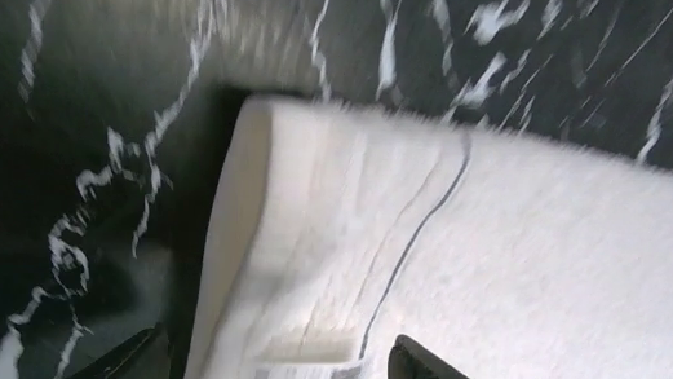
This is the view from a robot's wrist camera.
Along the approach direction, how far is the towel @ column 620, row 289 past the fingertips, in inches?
I'd say 3.1 in.
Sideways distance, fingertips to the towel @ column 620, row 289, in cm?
From here, 16.0 cm right.
